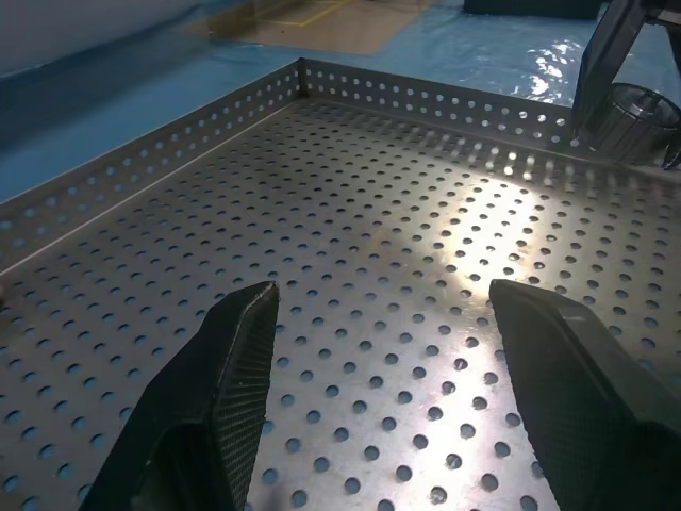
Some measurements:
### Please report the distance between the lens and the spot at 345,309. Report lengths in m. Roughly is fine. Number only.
0.23

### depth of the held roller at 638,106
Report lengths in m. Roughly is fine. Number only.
0.30

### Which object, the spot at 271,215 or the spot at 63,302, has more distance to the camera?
spot at 271,215

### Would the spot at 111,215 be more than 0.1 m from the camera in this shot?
yes

